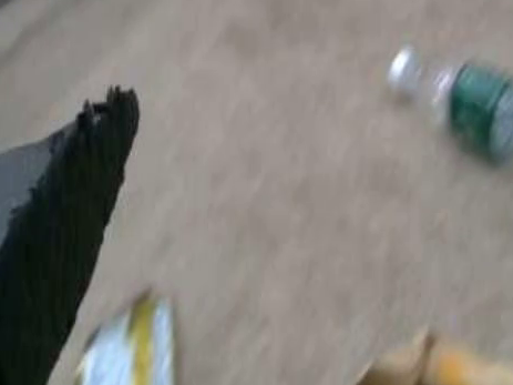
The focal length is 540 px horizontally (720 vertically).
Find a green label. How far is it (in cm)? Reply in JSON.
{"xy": [479, 87], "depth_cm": 51.3}
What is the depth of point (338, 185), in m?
0.54
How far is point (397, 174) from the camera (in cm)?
53.6
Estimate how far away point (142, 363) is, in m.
0.40
